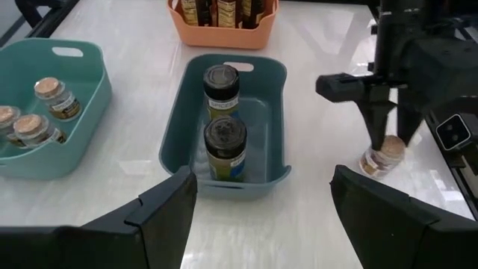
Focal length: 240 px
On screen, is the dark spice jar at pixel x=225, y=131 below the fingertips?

no

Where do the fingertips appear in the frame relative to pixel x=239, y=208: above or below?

above

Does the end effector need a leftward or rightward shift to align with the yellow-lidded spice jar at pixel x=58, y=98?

left

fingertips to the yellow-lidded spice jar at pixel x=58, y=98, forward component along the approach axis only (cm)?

roughly 23.9 centimeters

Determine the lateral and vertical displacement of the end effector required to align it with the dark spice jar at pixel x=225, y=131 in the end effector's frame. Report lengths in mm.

left by 27 millimeters, down by 23 millimeters

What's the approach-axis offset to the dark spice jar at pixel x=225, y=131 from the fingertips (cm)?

roughly 13.7 centimeters

